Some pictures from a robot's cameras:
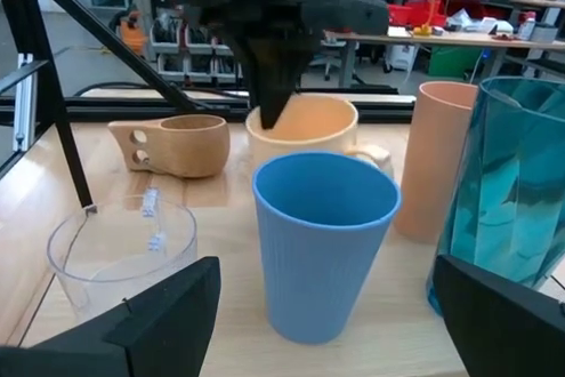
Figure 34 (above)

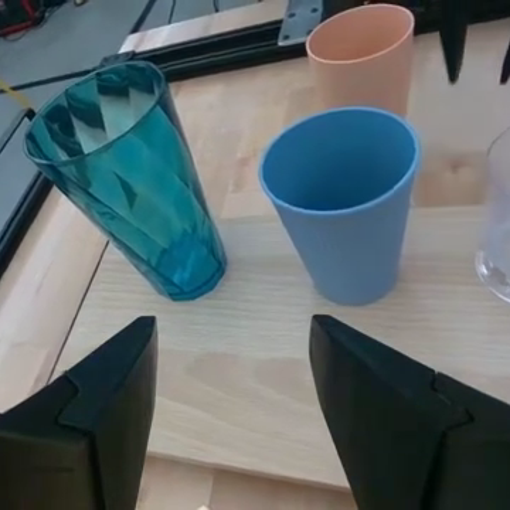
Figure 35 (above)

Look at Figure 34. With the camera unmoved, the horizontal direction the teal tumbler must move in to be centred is left.
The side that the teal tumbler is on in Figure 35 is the left.
